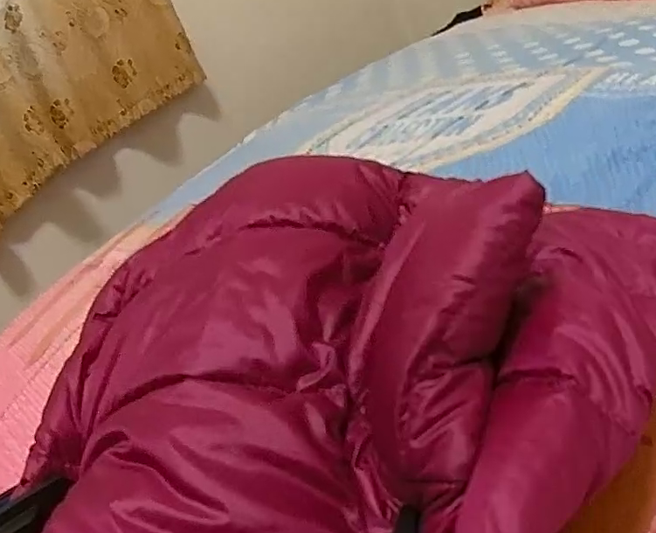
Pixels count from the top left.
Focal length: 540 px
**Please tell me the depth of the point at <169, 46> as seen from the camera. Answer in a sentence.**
The point at <169, 46> lies at roughly 1.522 meters from the camera.

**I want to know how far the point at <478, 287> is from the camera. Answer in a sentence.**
The distance between the lens and the point at <478, 287> is 0.115 meters.

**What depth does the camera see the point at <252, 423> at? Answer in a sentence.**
The point at <252, 423> sits 0.128 meters from the camera.

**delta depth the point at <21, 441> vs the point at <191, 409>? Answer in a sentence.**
The camera's distance to the point at <21, 441> is greater than its distance to the point at <191, 409> by 0.247 meters.

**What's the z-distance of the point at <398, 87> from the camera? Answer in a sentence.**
Along the camera's viewing axis, the point at <398, 87> is 0.773 meters out.

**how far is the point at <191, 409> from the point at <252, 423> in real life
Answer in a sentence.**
Taking depth into account, the point at <252, 423> and the point at <191, 409> are 0.019 meters apart.

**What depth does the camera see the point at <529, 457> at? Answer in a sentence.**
The estimated depth of the point at <529, 457> from the camera is 0.093 meters.

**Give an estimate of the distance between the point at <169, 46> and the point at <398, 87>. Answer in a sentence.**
A string stretched from the point at <169, 46> to the point at <398, 87> would measure 1.052 meters.

